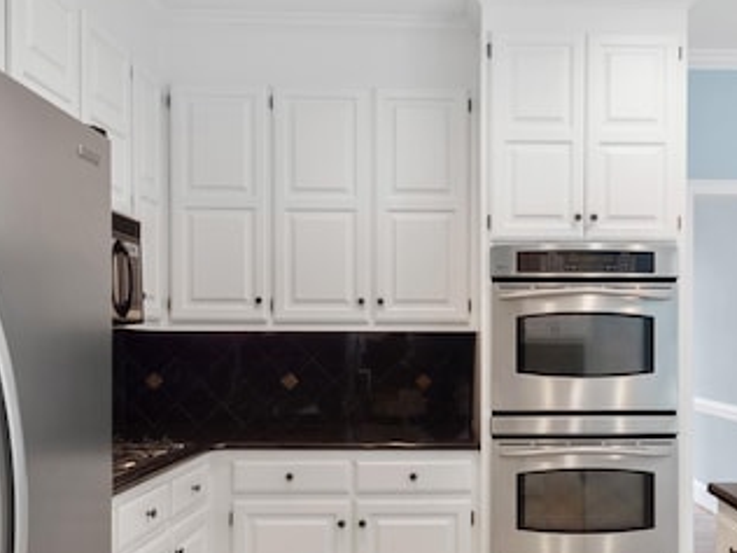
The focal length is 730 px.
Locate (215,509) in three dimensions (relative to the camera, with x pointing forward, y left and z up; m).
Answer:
(3.02, 0.61, -0.96)

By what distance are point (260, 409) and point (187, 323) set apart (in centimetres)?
53

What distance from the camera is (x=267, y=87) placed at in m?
3.46

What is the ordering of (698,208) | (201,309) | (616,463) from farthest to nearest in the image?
(698,208)
(201,309)
(616,463)

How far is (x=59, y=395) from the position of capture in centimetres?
145

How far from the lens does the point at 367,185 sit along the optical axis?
132 inches

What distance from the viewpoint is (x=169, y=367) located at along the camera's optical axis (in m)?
3.61

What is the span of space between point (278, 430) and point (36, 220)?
225 cm

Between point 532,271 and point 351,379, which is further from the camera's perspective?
point 351,379

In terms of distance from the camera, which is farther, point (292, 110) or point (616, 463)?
point (292, 110)

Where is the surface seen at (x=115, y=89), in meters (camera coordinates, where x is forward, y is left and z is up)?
(2.98, 0.91, 0.67)

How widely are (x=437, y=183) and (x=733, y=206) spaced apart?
11.7 feet

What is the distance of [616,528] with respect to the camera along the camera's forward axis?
2.82m

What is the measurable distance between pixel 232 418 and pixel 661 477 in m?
1.98

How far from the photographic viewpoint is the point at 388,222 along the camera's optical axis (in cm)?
333

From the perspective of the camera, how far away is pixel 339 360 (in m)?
3.54

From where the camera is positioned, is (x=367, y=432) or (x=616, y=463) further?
(x=367, y=432)

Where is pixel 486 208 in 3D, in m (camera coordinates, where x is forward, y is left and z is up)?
(3.02, -0.49, 0.27)

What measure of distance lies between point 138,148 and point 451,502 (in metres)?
1.91

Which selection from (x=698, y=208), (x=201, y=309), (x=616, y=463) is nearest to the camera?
(x=616, y=463)

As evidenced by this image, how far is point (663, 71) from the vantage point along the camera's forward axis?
119 inches

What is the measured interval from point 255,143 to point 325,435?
134 cm

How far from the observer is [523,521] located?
9.39 feet
